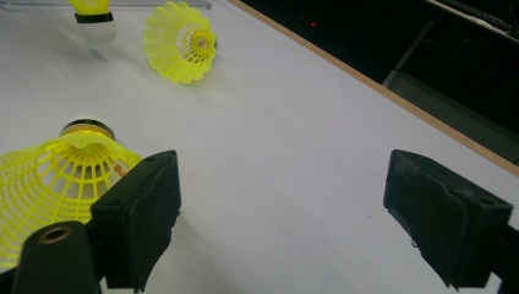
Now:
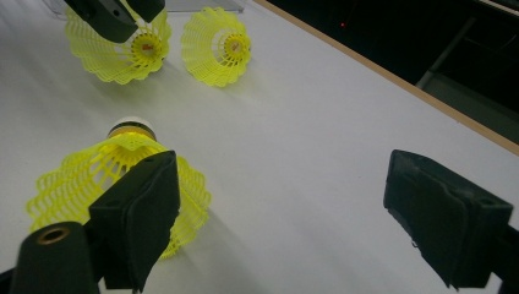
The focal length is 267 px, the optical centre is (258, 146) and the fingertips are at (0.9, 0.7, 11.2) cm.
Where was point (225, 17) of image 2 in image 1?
[190, 13]
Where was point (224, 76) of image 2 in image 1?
[190, 73]
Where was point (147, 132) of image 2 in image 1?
[104, 130]
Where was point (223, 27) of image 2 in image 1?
[188, 23]
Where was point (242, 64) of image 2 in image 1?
[209, 61]
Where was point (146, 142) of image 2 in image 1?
[100, 141]
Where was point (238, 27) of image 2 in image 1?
[203, 23]
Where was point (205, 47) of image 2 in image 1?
[169, 43]
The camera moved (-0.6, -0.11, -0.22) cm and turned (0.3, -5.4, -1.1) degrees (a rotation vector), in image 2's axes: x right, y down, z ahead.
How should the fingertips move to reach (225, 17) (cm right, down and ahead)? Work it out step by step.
Same point in image 1: (190, 13)
Lens distortion: small
Without the rotation = (190, 13) rotated by (-0.3, 5.4, 1.1) degrees = (219, 16)
Parallax in x = 219 - 225 = -6 px, too small to triangulate
Depth by eye ≈ 23.0 cm
Right of the camera = (x - centre x) * depth / focal length = (225 - 258) * 23.0 / 267 = -2.8 cm
Down from the camera = (y - centre y) * depth / focal length = (17 - 146) * 23.0 / 267 = -11.1 cm
From the fingertips = (right, down, depth) - fingertips = (-2.8, -11.1, 23.0) - (0.9, 0.7, 11.2) = (-3.7, -11.8, 11.8) cm
Between the fingers? no
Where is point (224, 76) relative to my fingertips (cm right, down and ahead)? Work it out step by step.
Same point in image 1: (190, 73)
Lens distortion: small
Without the rotation = (190, 73) rotated by (-0.3, 5.4, 1.1) degrees = (218, 75)
Parallax in x = 218 - 224 = -6 px, too small to triangulate
Depth by eye ≈ 25.1 cm
Right of the camera = (x - centre x) * depth / focal length = (224 - 258) * 25.1 / 267 = -3.2 cm
Down from the camera = (y - centre y) * depth / focal length = (76 - 146) * 25.1 / 267 = -6.6 cm
From the fingertips = (right, down, depth) - fingertips = (-3.2, -6.6, 25.1) - (0.9, 0.7, 11.2) = (-4.1, -7.3, 13.9) cm
Between the fingers? no
